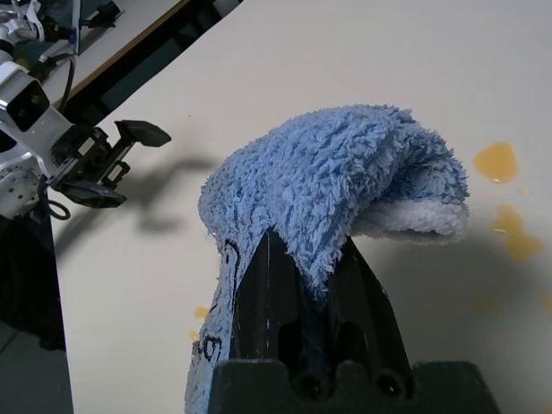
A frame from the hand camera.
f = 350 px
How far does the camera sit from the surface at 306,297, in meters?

0.091 m.

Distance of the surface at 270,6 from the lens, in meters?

0.632 m.

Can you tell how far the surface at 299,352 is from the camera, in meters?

0.081 m.

